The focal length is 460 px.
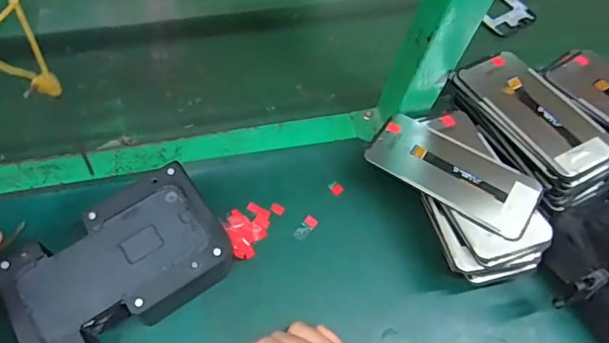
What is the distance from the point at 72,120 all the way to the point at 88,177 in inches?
3.77

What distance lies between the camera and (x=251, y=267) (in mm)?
473

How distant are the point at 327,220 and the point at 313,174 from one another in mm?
57

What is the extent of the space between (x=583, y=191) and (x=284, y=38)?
15.26 inches

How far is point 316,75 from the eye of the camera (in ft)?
1.991

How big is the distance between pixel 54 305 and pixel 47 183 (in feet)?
0.534

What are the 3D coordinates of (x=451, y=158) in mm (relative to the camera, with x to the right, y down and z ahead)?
(144, -14, 479)

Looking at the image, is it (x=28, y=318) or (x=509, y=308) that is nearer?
(x=28, y=318)

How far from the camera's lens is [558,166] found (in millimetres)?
467

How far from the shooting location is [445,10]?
39.1 cm

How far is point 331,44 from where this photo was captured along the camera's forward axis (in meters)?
0.629

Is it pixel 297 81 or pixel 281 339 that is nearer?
pixel 281 339

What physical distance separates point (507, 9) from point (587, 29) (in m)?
0.111

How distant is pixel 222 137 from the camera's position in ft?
1.767

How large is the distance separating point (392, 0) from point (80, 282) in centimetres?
54.8

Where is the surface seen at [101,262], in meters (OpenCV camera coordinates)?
(-0.182, 0.081, 0.403)

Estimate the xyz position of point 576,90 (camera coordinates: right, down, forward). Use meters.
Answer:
(0.288, -0.088, 0.524)

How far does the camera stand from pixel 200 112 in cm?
56.4

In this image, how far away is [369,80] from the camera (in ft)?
2.003

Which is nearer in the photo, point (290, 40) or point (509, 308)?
point (509, 308)

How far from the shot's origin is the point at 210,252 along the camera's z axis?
0.413m

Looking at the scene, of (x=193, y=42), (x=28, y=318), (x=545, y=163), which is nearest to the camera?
(x=28, y=318)

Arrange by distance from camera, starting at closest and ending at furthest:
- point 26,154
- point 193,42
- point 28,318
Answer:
point 28,318, point 26,154, point 193,42
